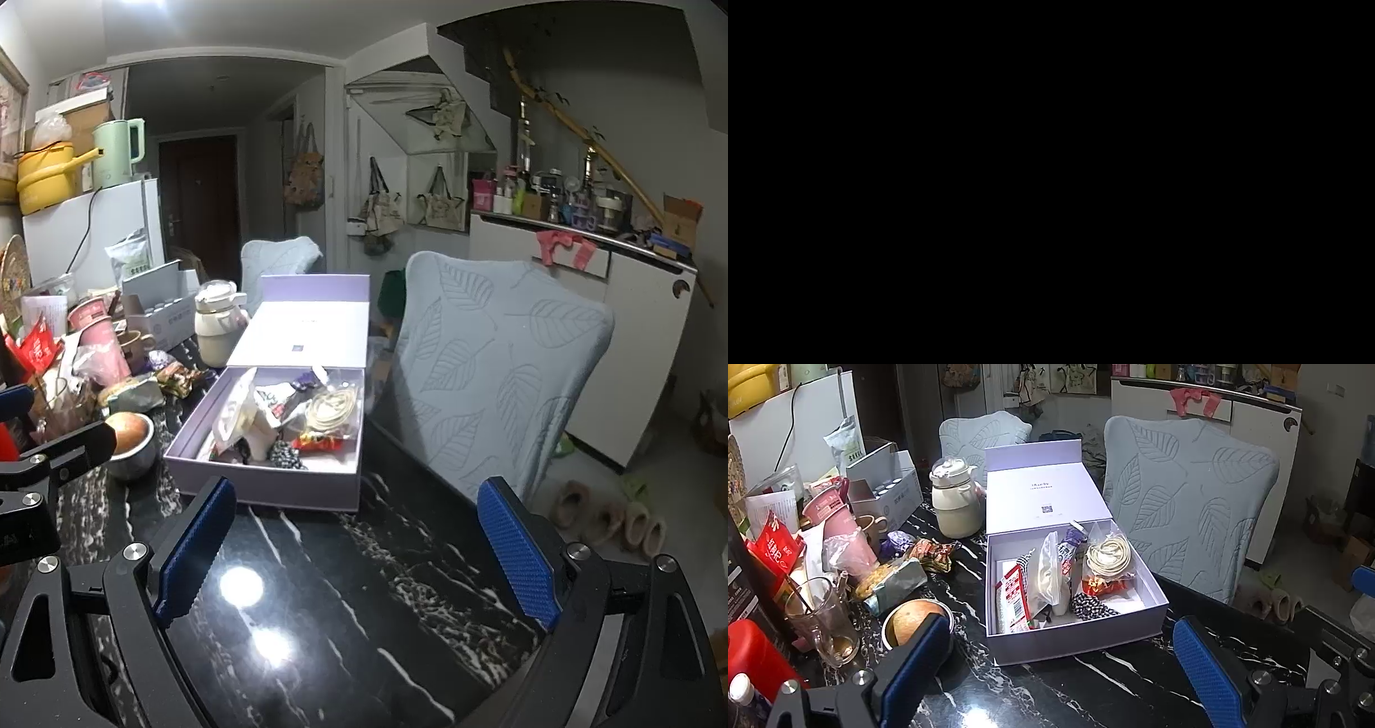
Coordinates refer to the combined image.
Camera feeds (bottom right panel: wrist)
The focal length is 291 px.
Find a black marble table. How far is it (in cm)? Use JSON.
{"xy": [1107, 725], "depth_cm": 25.5}
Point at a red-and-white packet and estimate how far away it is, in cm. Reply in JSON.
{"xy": [1013, 597], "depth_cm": 38.4}
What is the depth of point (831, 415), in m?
0.704
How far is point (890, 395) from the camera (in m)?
2.964
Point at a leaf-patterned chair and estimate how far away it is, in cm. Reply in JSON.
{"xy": [1188, 498], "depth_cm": 62.7}
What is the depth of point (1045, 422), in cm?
229.5
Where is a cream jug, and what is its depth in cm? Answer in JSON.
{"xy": [956, 503], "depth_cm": 52.9}
